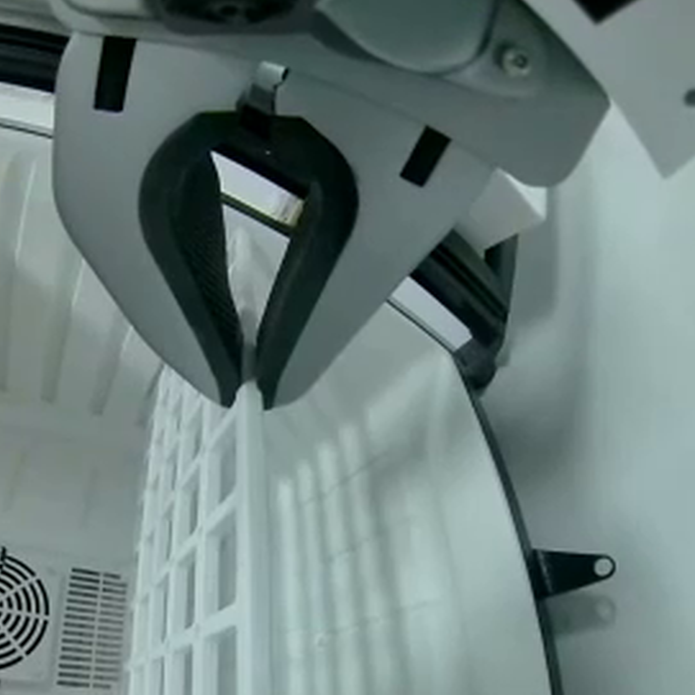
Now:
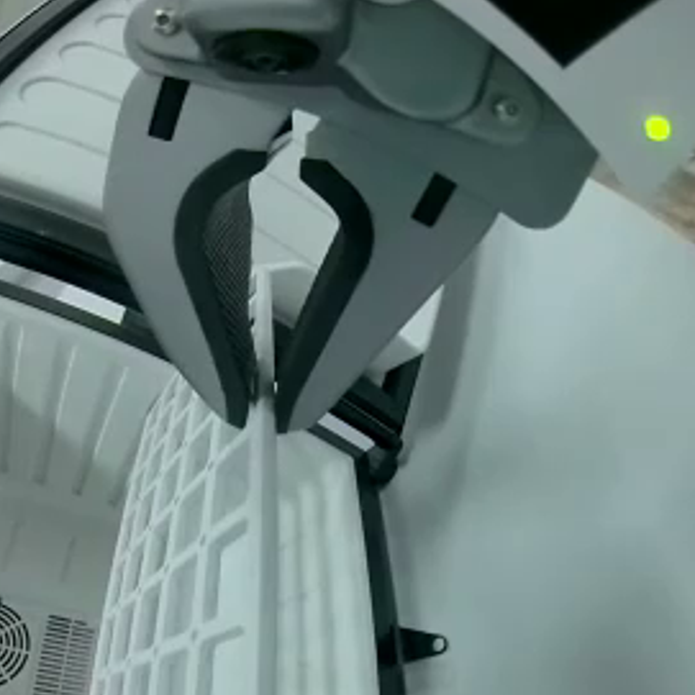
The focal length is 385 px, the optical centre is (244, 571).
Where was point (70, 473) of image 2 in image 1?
[88, 385]
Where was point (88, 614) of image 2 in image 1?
[121, 564]
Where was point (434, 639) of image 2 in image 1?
[596, 561]
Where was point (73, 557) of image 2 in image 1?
[97, 493]
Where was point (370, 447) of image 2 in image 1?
[466, 341]
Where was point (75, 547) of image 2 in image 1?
[99, 480]
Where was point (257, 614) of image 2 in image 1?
moved
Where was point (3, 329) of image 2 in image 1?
[7, 168]
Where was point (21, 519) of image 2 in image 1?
[28, 448]
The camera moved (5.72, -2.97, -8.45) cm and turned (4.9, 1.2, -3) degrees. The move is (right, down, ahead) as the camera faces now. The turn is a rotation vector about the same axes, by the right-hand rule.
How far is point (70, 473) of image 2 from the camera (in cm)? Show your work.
Same point in image 1: (88, 385)
Lens distortion: too large to triangulate
Estimated depth ≈ 36.3 cm
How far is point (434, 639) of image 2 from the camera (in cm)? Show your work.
Same point in image 1: (596, 561)
Lens distortion: too large to triangulate
Estimated depth ≈ 26.4 cm
